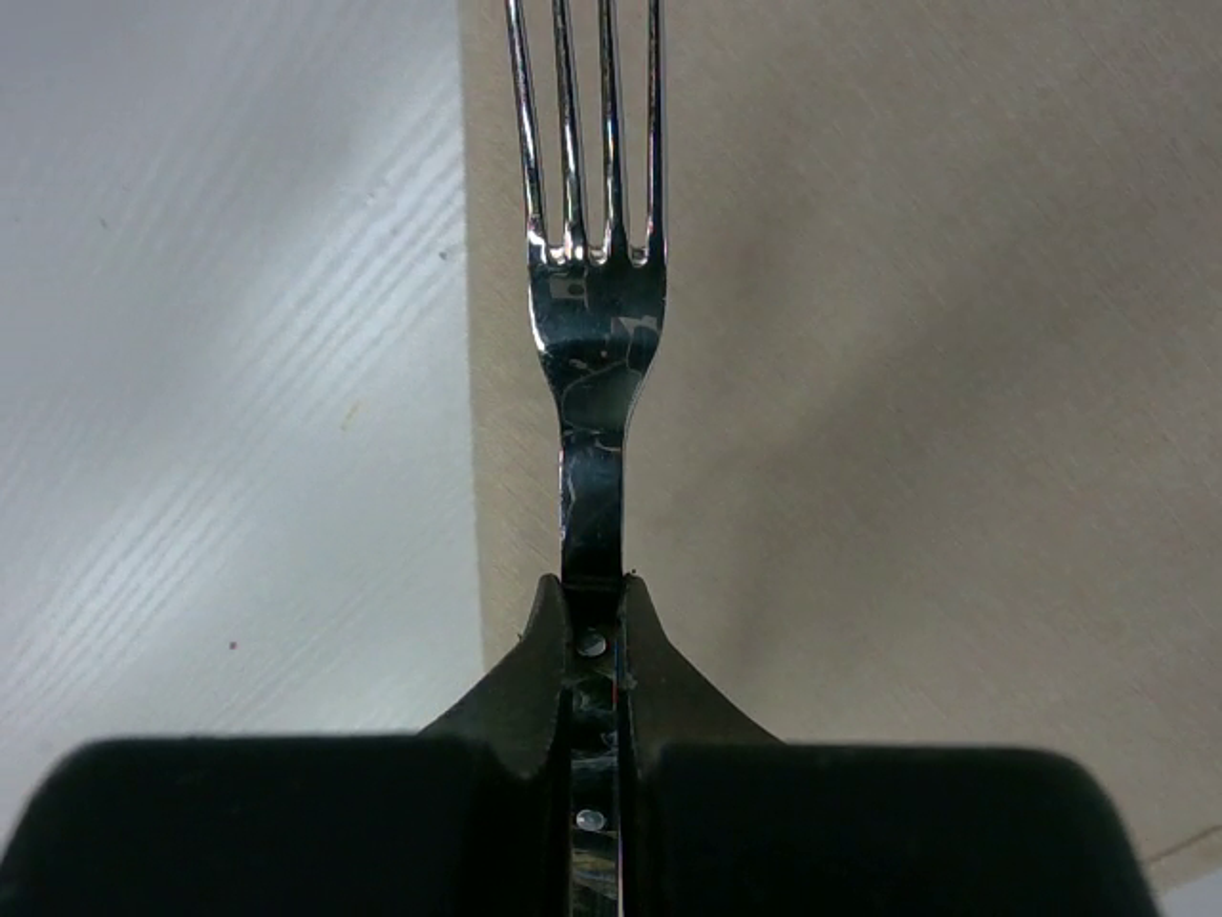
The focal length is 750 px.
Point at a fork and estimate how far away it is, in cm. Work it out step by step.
Pixel: (596, 295)
Edge pixels: (532, 312), (664, 308)
Size in pixels = sqrt((664 - 532)^2 + (312 - 308)^2) = 132 px
Physical size: about 2.3 cm
Depth = focal length * physical size / size in pixels = 750 * 2.3 / 132 = 13.1 cm
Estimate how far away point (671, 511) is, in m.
0.21
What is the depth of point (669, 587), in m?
0.22
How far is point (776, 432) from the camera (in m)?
0.20
